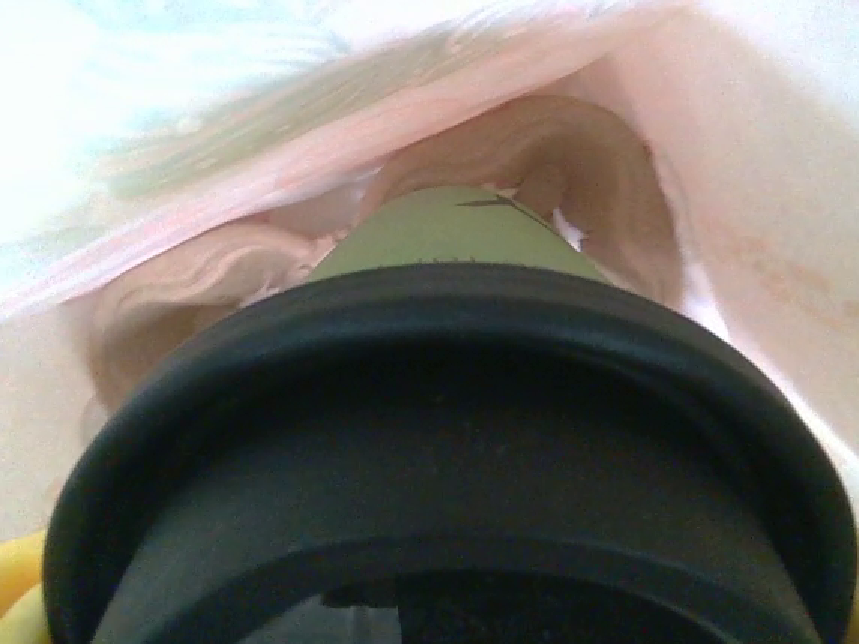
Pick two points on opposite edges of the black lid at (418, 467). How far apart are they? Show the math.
Physical size ~ 7.7 cm
Edges: (75, 469), (830, 465)
Apparent size = sqrt((830 - 75)**2 + (469 - 465)**2) = 755 px
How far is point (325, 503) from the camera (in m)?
0.048
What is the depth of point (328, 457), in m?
0.051
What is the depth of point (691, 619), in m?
0.049
